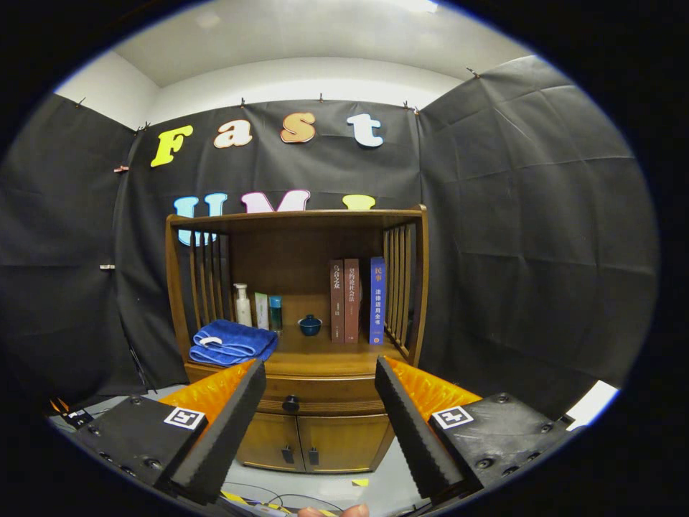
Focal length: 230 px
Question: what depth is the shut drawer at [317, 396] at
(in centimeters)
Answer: 42.9

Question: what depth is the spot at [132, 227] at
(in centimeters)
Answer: 95.2

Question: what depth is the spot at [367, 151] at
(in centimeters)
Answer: 116.2

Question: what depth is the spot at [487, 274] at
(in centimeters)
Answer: 83.5

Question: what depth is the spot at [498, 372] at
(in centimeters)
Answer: 67.9

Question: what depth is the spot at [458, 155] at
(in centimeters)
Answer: 95.5

